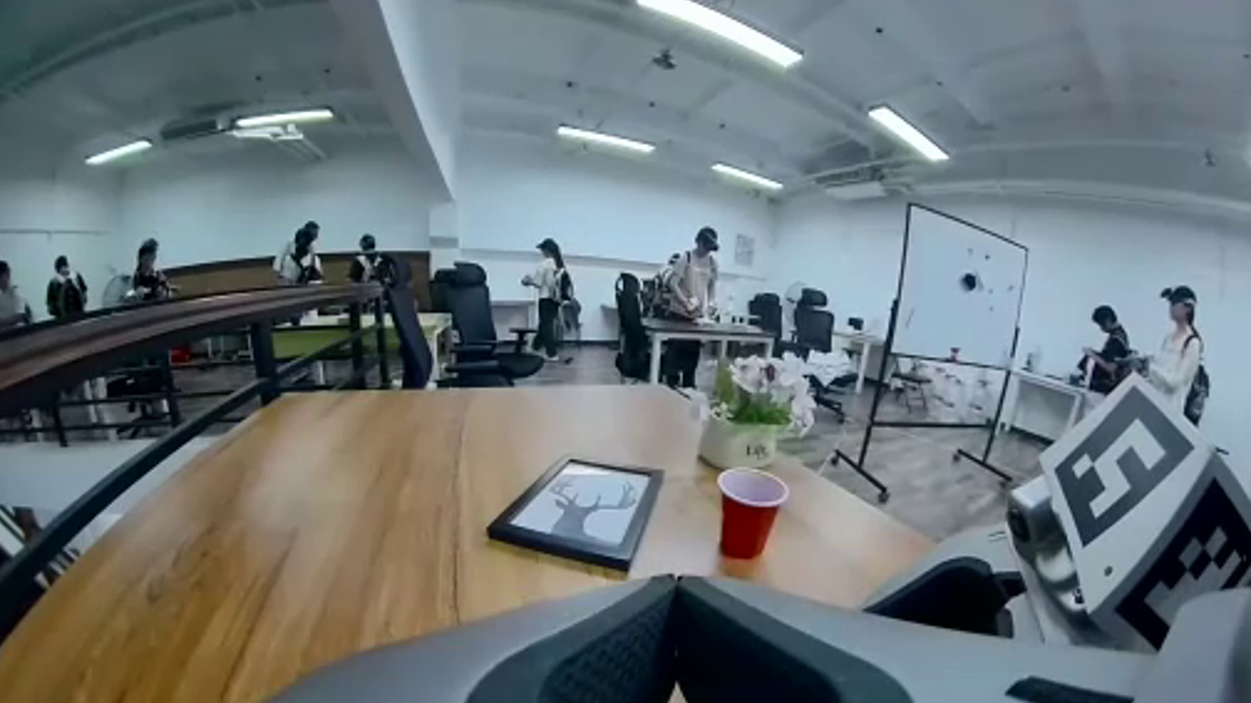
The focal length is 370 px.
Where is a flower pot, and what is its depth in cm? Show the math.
Location: (730, 445)
Endpoints: (700, 441), (774, 450)
Size in the image = sqrt((774 - 700)**2 + (450 - 441)**2) = 75 px
Physical size ~ 12.0 cm
Distance = focal length * physical size / size in the image = 370 * 12.0 / 75 = 59.2 cm
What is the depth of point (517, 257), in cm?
510.3
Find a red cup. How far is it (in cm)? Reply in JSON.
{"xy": [743, 520], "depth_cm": 35.7}
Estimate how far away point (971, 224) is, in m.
1.903
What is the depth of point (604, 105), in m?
4.101
